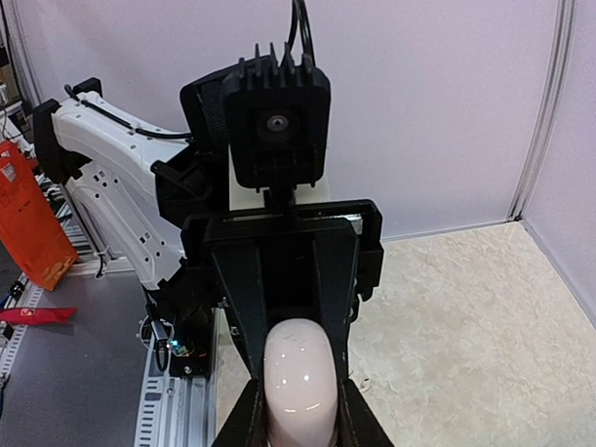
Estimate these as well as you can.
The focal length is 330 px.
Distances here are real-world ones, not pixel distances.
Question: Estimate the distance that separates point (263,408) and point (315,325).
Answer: approx 1.1 inches

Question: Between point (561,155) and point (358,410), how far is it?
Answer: approx 30.0 inches

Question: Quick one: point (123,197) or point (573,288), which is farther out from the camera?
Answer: Point (573,288) is further away.

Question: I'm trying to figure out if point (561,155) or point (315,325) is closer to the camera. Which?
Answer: Point (315,325), I think.

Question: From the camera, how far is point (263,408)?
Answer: Estimated at 3.2 inches.

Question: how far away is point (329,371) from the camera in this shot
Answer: It's roughly 3.3 inches from the lens.

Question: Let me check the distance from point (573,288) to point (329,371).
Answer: Somewhere around 28.7 inches.

